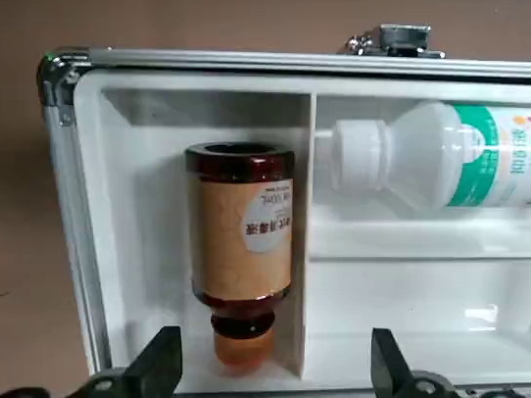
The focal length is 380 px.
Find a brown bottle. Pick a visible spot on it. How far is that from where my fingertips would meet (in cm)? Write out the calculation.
Where the fingertips would meet: at (278, 338), depth: about 15.6 cm
Brown bottle: at (241, 180), depth: about 14.0 cm
Ahead = object depth - fingertip depth = 14.0 - 15.6 = -1.6 cm
Right of the fingertips: about -1.3 cm
Down from the fingertips: about -6.3 cm
Straight-line distance = sqrt(ahead^2 + right^2 + down^2) = sqrt((-1.6)^2 + (-1.3)^2 + (-6.3)^2) = 6.6 cm
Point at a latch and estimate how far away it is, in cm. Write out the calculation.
Position in the image: (389, 38)
Opposite edges: (392, 56), (393, 25)
Apparent span = sqrt((393 - 392)^2 + (56 - 25)^2) = 31 px
Actual span: about 1.0 cm
Depth = focal length * actual span / apparent span = 380 * 1.0 / 31 = 12.3 cm
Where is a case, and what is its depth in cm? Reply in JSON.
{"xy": [491, 297], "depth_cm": 21.4}
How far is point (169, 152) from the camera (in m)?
0.174
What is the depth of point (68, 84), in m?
0.129
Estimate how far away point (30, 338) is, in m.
0.288
